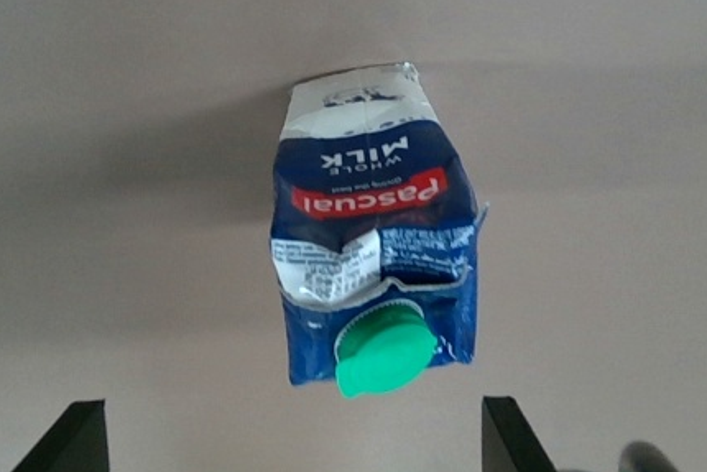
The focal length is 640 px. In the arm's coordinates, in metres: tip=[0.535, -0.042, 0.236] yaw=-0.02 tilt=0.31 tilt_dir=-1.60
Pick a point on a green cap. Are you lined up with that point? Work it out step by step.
Green cap: pixel (385, 347)
Spot straight below the gripper: (300, 322)
Gap right in the image ≈ 0.026 m
Gap up in the image ≈ -0.008 m
Image right, in the arm's axes = (cos(yaw), sin(yaw)) = (cos(-0.02), sin(-0.02)) = (1.000, -0.020)
Image up, in the arm's axes = (-sin(yaw), cos(yaw)) = (0.020, 1.000)
Move = gap right * image right + gap up * image up = 0.026 * (1.000, -0.020) + (-0.008) * (0.020, 1.000) = (0.026, -0.009) m
Target = tip + move = (0.535, -0.042) + (0.026, -0.009) = (0.561, -0.051) m
Distance to move = sqrt(0.026^2 + (-0.009)^2) = 0.028 m
Lined up (within 0.02 m)? 0.028 >= 0.02, so no
